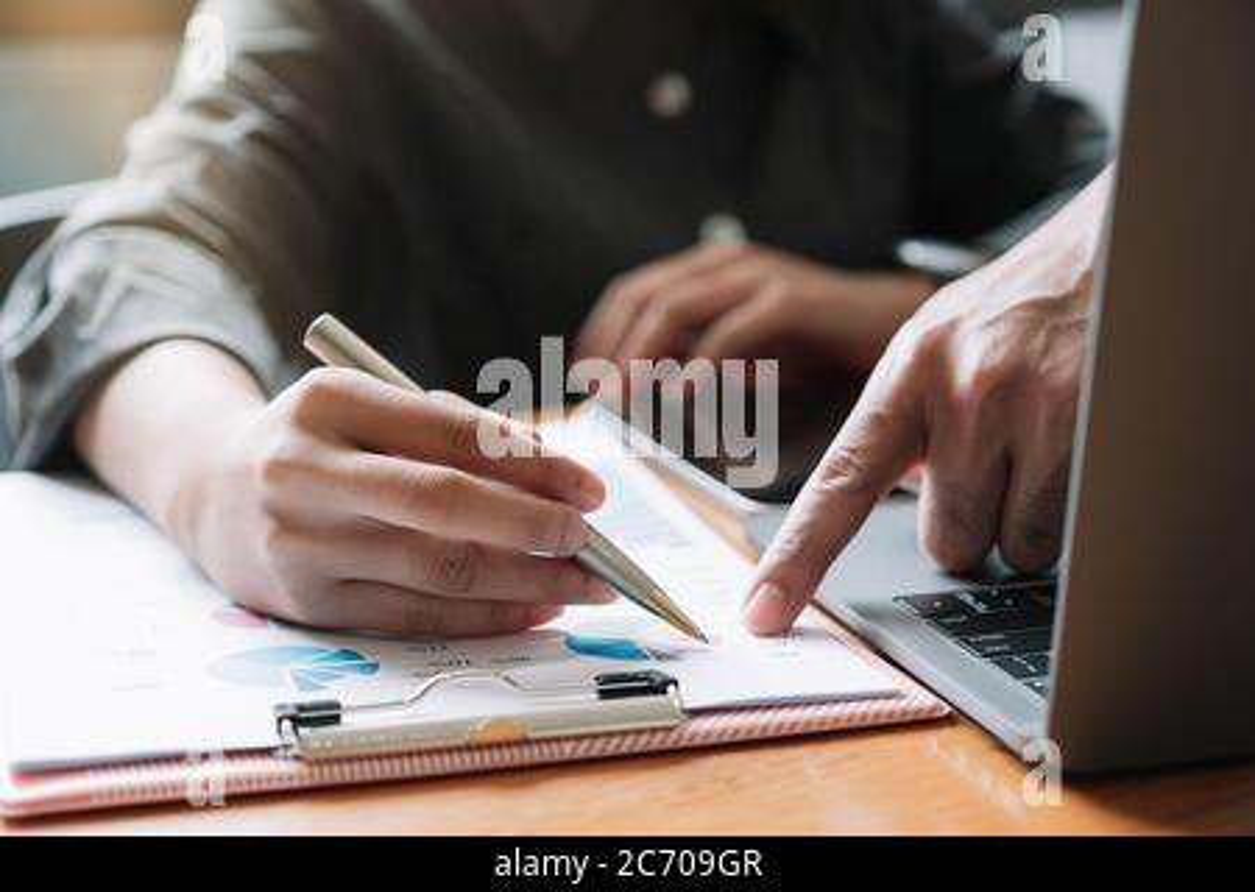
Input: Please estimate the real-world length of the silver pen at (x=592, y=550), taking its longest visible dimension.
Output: 13.5 centimetres
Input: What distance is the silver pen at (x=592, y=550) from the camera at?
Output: 61.0 centimetres
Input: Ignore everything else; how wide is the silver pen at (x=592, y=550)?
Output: 1.0 centimetres
